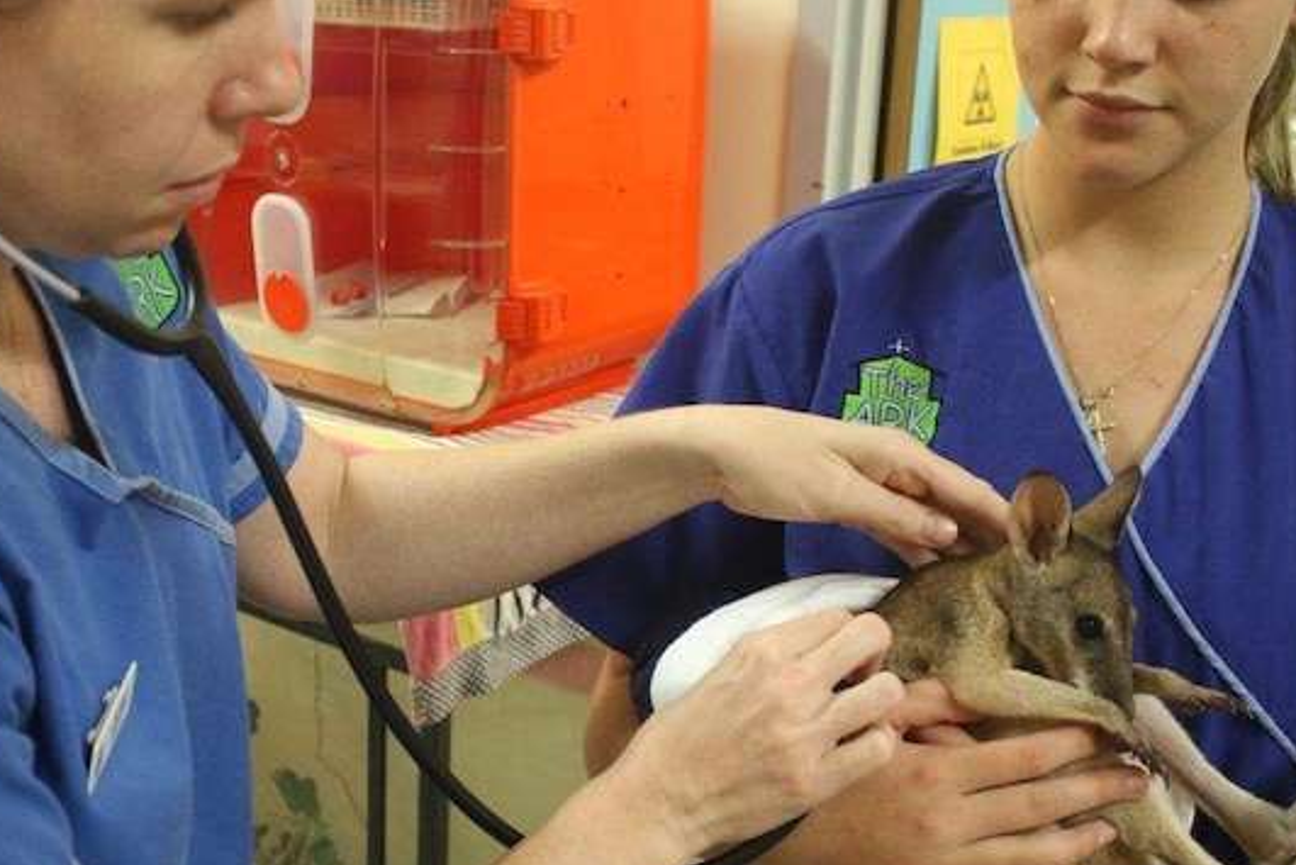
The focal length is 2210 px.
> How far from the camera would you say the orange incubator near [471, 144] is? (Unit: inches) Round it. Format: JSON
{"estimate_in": 67}
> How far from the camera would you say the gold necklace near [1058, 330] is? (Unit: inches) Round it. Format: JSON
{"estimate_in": 41}
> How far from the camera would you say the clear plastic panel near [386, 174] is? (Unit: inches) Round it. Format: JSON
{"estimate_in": 71}
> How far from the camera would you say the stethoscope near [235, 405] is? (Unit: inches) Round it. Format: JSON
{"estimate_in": 36}
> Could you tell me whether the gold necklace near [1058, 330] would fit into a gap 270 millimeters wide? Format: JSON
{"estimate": true}
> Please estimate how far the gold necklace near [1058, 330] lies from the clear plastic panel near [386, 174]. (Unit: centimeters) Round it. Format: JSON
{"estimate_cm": 88}
